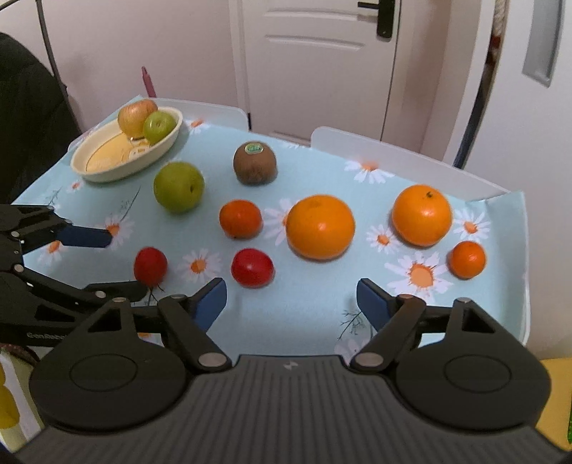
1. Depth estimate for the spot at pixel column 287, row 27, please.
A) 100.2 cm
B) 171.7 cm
A) 100.2 cm
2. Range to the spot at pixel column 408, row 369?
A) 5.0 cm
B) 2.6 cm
A) 5.0 cm
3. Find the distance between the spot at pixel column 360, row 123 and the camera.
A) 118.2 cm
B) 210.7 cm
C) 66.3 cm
A) 118.2 cm
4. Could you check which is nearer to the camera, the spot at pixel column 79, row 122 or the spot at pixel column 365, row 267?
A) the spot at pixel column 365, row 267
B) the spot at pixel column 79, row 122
A) the spot at pixel column 365, row 267
